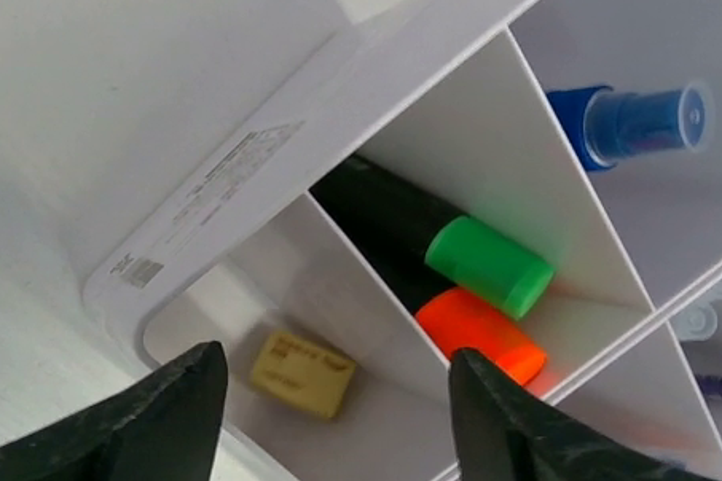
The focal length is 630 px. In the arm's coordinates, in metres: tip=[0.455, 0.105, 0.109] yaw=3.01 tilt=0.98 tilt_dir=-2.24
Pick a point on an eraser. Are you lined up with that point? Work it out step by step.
Eraser: at (295, 370)
Spot straight below the gripper: (197, 321)
Error right in the picture: about 0.027 m
Error up in the picture: about -0.018 m
Picture right, in the arm's axes = (cos(yaw), sin(yaw)) = (cos(3.01), sin(3.01)) = (-0.991, 0.131)
Picture up, in the arm's axes = (-sin(yaw), cos(yaw)) = (-0.131, -0.991)
Move = error right * picture right + error up * picture up = 0.027 * (-0.991, 0.131) + (-0.018) * (-0.131, -0.991) = (-0.024, 0.021) m
Target = tip + move = (0.455, 0.105) + (-0.024, 0.021) = (0.431, 0.126) m
Distance to move = sqrt((-0.024)^2 + 0.021^2) = 0.032 m
Lined up (within 0.02 m)? 0.032 >= 0.02, so no
